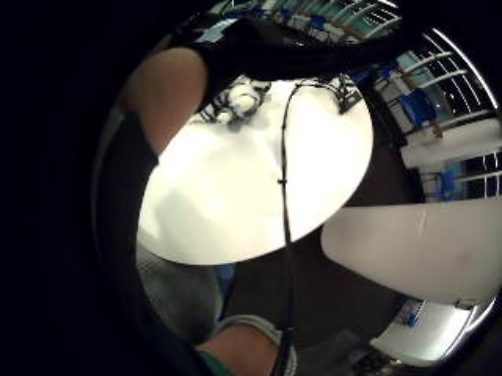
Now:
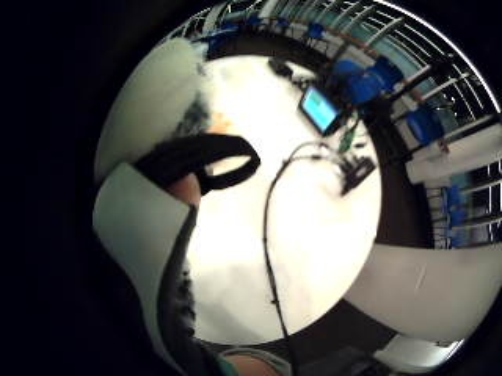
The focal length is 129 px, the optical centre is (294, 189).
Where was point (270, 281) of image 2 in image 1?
[281, 158]
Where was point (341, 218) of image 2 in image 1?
[339, 127]
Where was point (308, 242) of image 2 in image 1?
[313, 132]
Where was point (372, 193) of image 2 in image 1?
[363, 123]
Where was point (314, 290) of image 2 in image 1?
[322, 178]
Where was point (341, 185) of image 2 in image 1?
[336, 109]
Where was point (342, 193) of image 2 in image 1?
[338, 114]
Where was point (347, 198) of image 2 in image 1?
[341, 117]
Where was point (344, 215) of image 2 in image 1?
[341, 126]
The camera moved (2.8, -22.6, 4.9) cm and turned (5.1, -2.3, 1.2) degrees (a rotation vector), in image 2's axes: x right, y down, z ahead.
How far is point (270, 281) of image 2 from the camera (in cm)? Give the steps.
Match in image 1: (281, 158)
Lens distortion: too large to triangulate
Depth ≈ 20.7 cm
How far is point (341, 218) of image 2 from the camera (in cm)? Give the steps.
Match in image 1: (339, 127)
Lens distortion: too large to triangulate
Depth ≈ 29.4 cm
